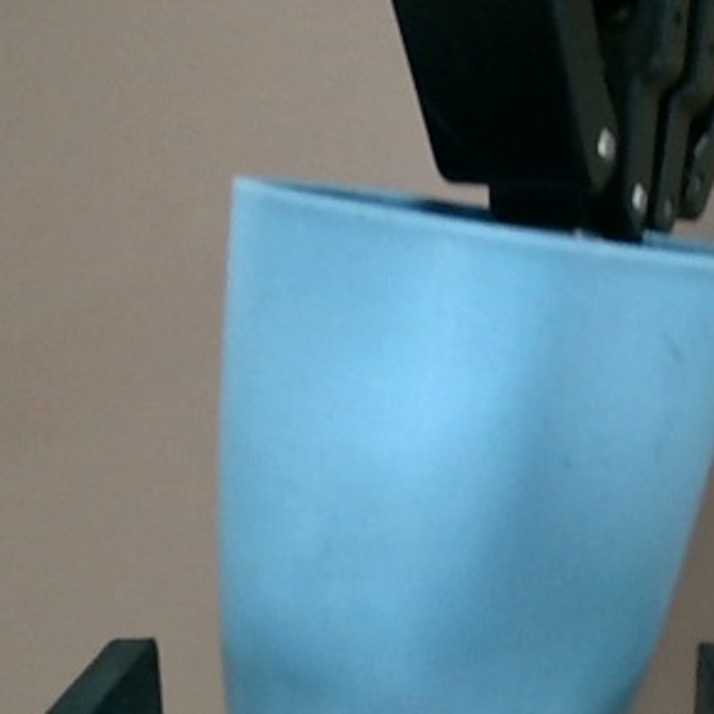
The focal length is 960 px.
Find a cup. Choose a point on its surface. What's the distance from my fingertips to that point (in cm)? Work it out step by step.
Where the fingertips would meet: pixel (426, 703), depth ~ 16.4 cm
Cup: pixel (475, 406), depth ~ 12.8 cm
Forward = object depth - fingertip depth = 12.8 - 16.4 = -3.6 cm
Right of the fingertips ~ 0.9 cm
Down from the fingertips ~ -5.4 cm
Distance = sqrt(forward**2 + right**2 + down**2) = sqrt((-3.6)**2 + 0.9**2 + (-5.4)**2) = 6.6 cm
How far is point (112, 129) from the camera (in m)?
0.55
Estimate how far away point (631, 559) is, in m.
0.14
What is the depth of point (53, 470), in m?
0.48
